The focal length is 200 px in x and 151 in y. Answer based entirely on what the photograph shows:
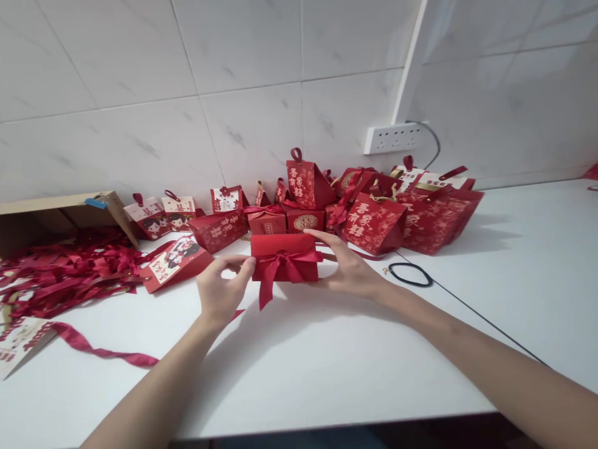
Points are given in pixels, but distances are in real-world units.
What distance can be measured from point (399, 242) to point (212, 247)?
0.41m

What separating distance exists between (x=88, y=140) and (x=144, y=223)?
0.31 meters

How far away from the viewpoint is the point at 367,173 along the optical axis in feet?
1.51

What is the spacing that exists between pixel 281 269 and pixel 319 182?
289 mm

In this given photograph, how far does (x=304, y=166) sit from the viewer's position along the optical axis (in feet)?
1.51

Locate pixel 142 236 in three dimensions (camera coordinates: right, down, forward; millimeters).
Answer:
(-460, 49, 493)

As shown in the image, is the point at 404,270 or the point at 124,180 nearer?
the point at 404,270

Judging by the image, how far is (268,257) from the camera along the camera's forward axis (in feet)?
0.88

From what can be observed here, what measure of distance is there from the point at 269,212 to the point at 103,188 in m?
0.50

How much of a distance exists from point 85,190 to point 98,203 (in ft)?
0.67

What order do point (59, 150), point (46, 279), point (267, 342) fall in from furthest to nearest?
point (59, 150) → point (46, 279) → point (267, 342)

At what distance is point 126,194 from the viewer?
490 millimetres

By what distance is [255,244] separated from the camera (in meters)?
0.27

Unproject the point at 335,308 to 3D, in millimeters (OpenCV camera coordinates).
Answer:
(54, 175, 327)

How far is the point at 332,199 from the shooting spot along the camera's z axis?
0.52 metres

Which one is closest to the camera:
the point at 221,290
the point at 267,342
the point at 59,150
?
the point at 221,290

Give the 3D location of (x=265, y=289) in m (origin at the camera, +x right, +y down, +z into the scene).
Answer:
(-0.046, 0.116, 0.261)

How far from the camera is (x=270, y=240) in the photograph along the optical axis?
27.6 centimetres

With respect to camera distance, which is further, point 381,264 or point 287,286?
point 381,264

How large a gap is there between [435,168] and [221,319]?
2.554 feet

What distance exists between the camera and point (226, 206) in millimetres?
551

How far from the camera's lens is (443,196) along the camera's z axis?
0.42 metres

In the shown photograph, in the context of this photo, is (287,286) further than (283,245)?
Yes
